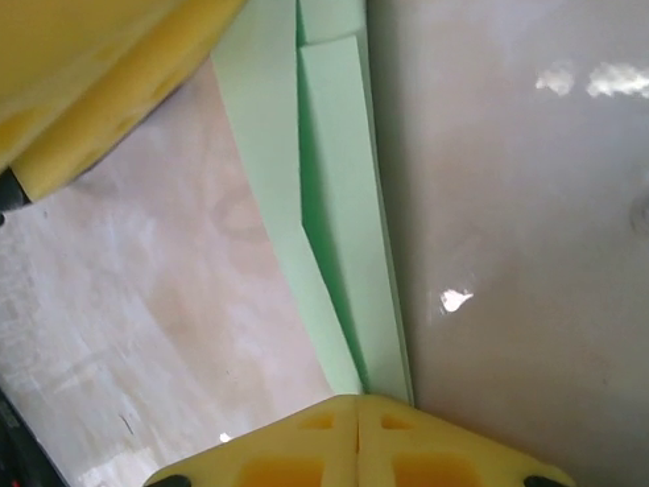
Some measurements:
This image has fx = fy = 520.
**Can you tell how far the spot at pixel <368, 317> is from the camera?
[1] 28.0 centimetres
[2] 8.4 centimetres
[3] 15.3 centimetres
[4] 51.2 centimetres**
2

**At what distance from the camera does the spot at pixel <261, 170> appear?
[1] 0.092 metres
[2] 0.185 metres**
1

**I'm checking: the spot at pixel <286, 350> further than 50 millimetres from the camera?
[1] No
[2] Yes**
2

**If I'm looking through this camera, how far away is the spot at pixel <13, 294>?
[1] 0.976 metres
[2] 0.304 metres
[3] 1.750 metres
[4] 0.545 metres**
2

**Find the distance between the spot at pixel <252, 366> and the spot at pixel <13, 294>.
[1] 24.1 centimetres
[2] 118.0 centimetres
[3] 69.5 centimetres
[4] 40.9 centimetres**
1

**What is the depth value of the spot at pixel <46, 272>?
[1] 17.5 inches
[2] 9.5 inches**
2

